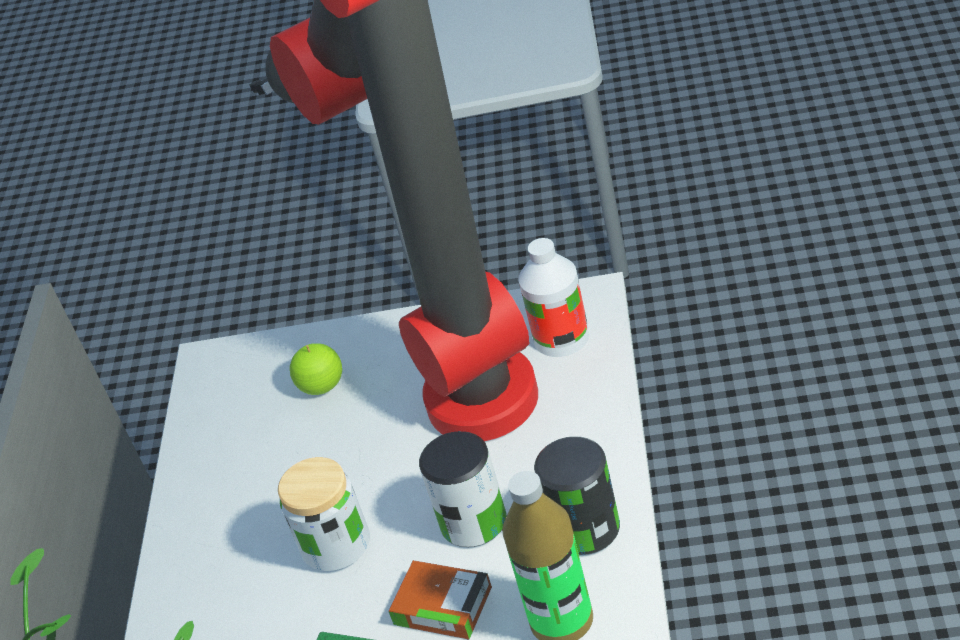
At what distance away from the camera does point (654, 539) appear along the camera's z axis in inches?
64.50

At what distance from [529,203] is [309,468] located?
1648 millimetres

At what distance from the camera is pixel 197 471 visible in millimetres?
1850

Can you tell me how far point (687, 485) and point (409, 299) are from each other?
2.484 ft

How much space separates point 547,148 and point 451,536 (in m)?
1.804

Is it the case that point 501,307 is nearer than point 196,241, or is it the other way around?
point 501,307

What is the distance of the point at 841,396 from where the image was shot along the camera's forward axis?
267.5 cm

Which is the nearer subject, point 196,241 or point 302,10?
point 196,241

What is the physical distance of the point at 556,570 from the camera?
148.9 cm

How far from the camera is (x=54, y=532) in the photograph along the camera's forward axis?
186.3 cm

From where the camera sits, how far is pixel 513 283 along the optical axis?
306.3 cm

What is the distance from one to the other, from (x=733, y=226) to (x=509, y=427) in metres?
1.387

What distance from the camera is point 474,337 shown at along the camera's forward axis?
171.6 centimetres

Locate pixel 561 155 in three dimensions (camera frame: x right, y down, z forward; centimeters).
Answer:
(17.3, -34.9, 333.8)

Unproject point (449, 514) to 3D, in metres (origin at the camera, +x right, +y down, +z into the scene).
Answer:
(-0.032, 0.203, 1.644)

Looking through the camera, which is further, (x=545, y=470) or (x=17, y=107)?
(x=17, y=107)

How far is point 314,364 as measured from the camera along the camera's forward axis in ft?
6.121
